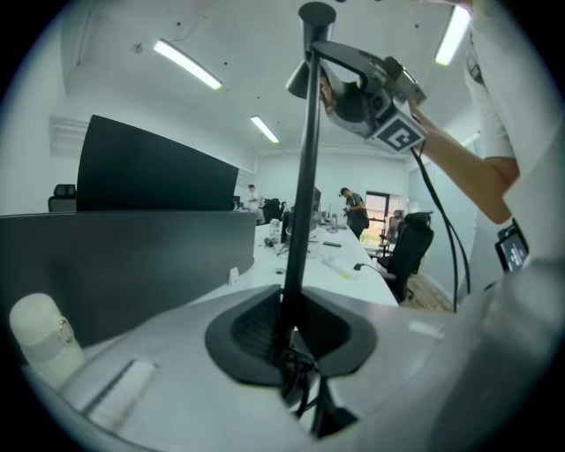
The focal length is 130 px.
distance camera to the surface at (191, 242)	1.0 ft.
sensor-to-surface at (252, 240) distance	1.8 ft.
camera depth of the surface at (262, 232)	4.5 ft.
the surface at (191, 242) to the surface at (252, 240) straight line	0.9 ft.
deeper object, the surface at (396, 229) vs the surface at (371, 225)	The surface at (371, 225).
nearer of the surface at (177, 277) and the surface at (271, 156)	The surface at (177, 277).
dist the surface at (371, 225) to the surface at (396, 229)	3.3 ft.
